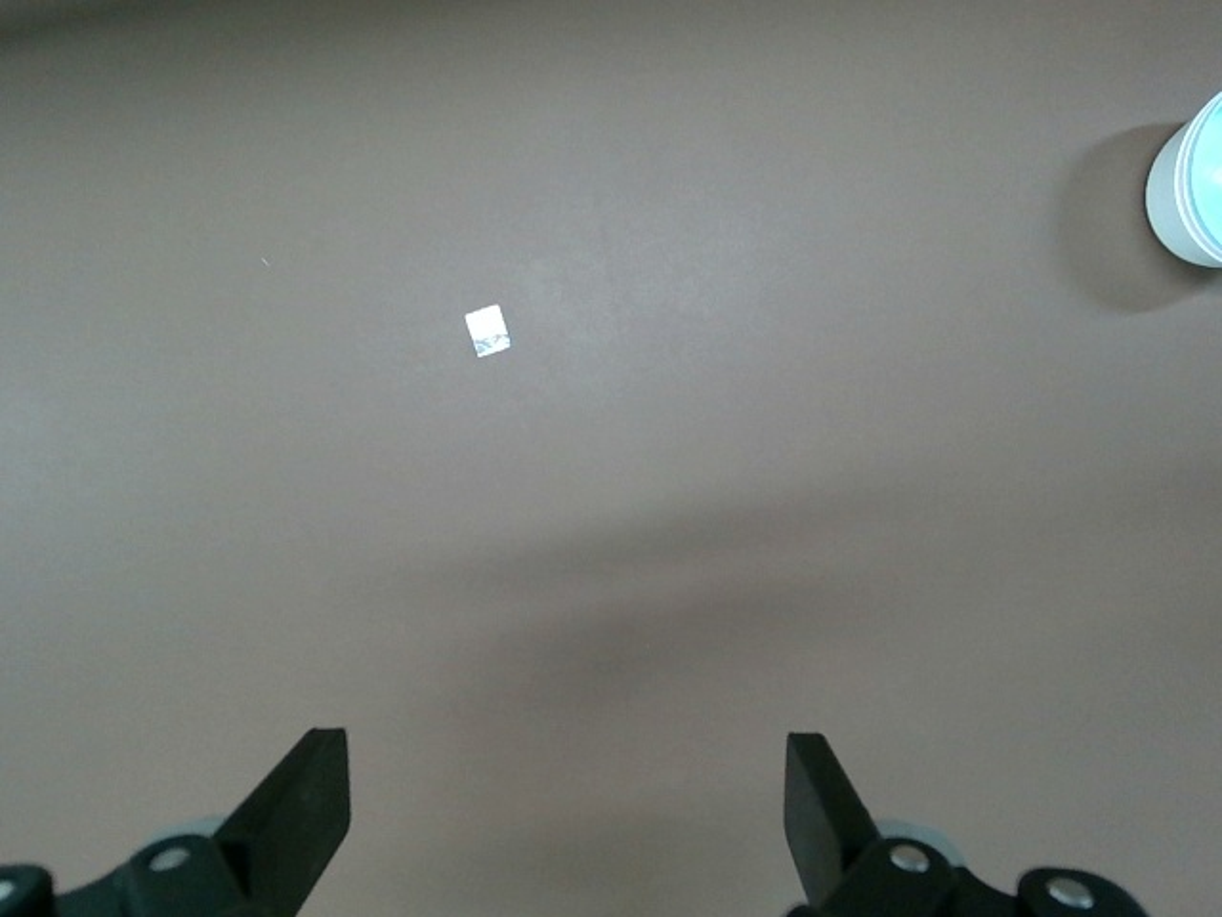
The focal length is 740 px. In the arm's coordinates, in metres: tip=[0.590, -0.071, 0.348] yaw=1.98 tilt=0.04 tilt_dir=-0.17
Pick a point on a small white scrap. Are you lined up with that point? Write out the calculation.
Small white scrap: at (489, 335)
Spot straight below the gripper: (614, 493)
Offset right in the picture ≈ -0.083 m
Offset up in the picture ≈ 0.110 m
Picture right, in the arm's axes = (cos(yaw), sin(yaw)) = (cos(1.98), sin(1.98)) = (-0.398, 0.917)
Picture up, in the arm's axes = (-sin(yaw), cos(yaw)) = (-0.917, -0.398)
Move = offset right * picture right + offset up * picture up = -0.083 * (-0.398, 0.917) + 0.110 * (-0.917, -0.398) = (-0.068, -0.120) m
New position = tip + move = (0.590, -0.071) + (-0.068, -0.120) = (0.522, -0.191) m
Length of the move = sqrt((-0.068)^2 + (-0.120)^2) = 0.138 m
Lined up (within 0.02 m)? 0.138 >= 0.02, so no
